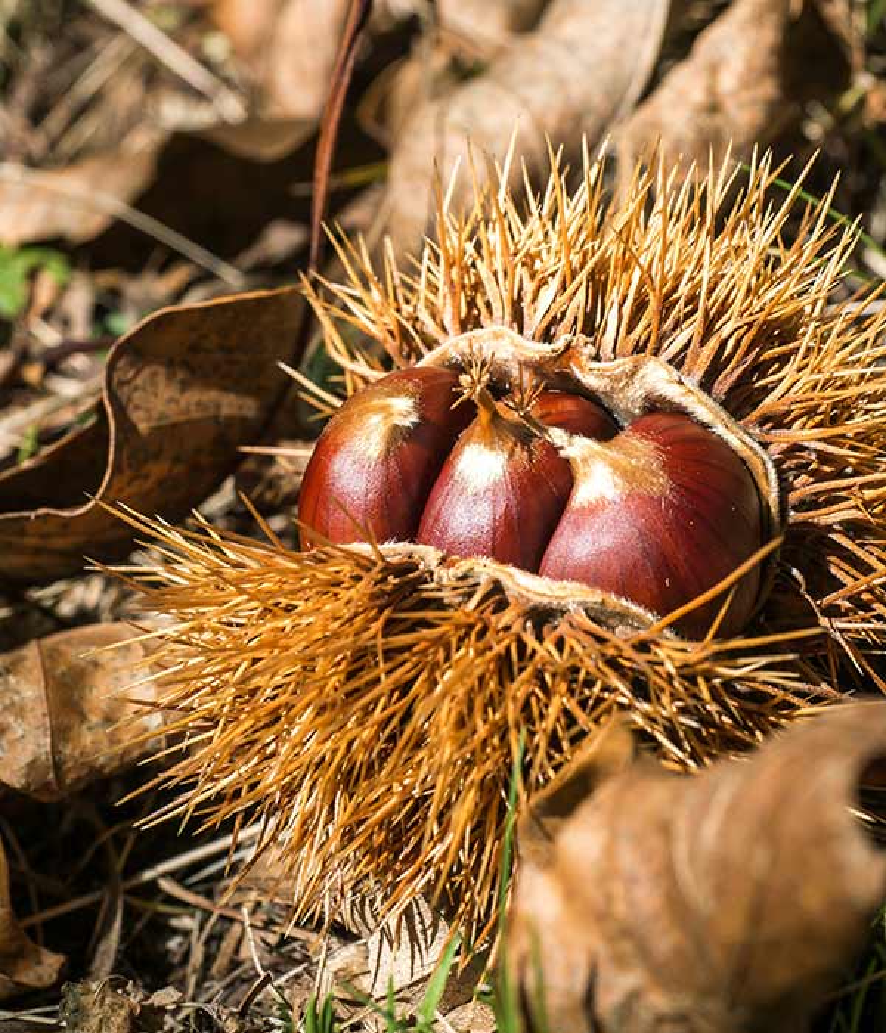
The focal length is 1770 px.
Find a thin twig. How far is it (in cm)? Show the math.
Position in the image: (146, 874)
Endpoints: (19, 924), (259, 830)
Size in the image = sqrt((259 - 19)^2 + (924 - 830)^2) = 258 px
Actual size: about 3.5 cm
Distance = focal length * actual size / size in the image = 1770 * 3.5 / 258 = 24.0 cm
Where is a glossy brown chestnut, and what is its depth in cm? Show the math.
Position in the image: (659, 520)
Endpoints: (570, 458), (756, 579)
Size in the image = sqrt((756 - 570)^2 + (579 - 458)^2) = 222 px
Actual size: about 2.4 cm
Distance = focal length * actual size / size in the image = 1770 * 2.4 / 222 = 19.1 cm
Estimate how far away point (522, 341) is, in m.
0.21
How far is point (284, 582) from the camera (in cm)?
19.7
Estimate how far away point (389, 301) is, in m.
0.23
